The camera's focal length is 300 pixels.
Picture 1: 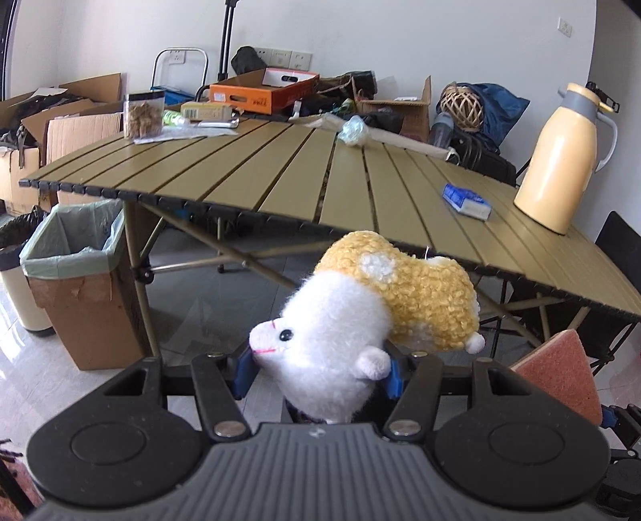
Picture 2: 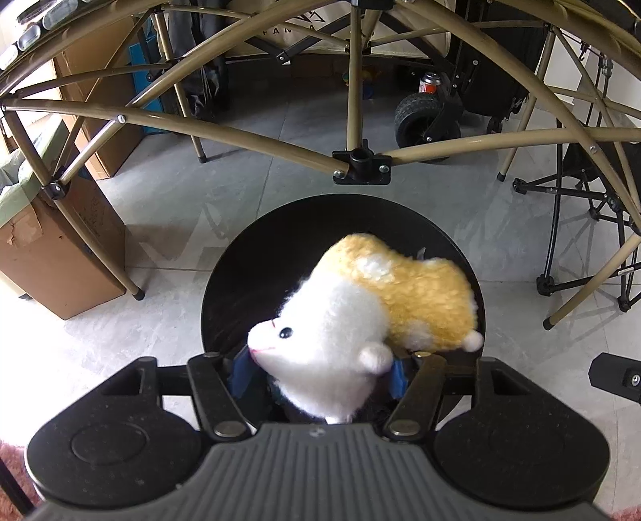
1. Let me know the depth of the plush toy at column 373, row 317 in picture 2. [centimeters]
~13.5 centimeters
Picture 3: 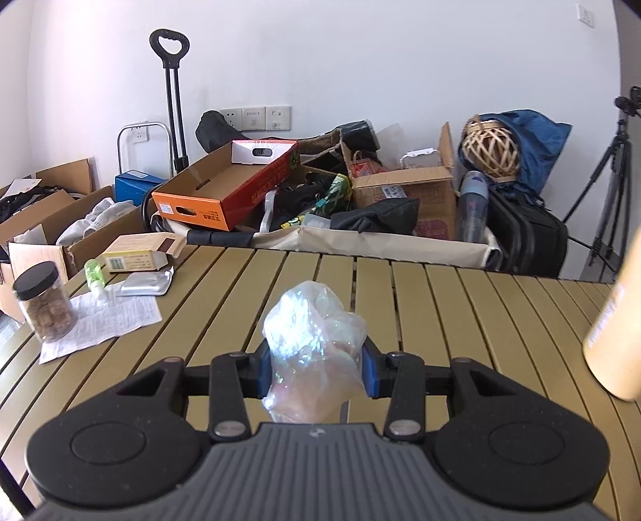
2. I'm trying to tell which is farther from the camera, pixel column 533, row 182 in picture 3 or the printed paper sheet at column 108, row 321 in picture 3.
pixel column 533, row 182 in picture 3
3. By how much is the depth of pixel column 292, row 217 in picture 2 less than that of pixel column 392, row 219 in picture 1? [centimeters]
4.7 centimeters
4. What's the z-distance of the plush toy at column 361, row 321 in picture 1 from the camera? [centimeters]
~12.9 centimeters
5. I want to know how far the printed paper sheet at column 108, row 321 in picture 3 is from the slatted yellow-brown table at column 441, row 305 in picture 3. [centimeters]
~48.5 centimeters
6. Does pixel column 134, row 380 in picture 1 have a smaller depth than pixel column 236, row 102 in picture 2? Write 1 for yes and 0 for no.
1
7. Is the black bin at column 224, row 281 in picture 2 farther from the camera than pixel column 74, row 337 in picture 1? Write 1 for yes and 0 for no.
0
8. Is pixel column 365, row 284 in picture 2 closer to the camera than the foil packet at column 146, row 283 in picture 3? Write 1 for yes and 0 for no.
1
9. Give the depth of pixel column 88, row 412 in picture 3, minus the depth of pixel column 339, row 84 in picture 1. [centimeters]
-96.5 centimeters
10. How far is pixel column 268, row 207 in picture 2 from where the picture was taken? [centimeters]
~65.1 centimeters
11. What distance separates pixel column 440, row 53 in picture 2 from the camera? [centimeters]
~51.2 centimeters
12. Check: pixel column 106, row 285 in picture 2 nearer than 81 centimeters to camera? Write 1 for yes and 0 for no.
1
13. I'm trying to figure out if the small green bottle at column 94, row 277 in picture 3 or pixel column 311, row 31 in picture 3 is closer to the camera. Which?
the small green bottle at column 94, row 277 in picture 3
